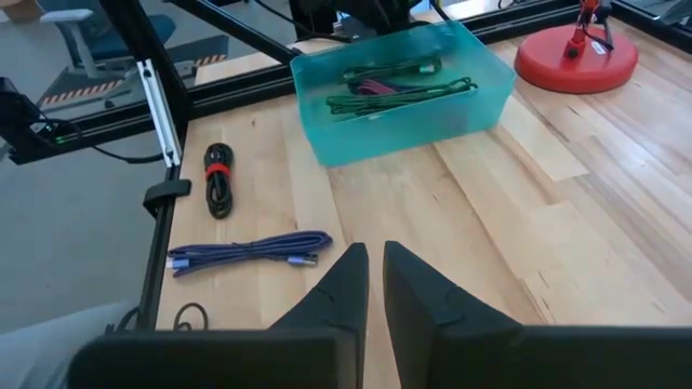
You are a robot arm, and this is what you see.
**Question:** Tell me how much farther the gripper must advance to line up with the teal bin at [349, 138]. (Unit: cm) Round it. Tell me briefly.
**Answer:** Around 31 centimetres to go.

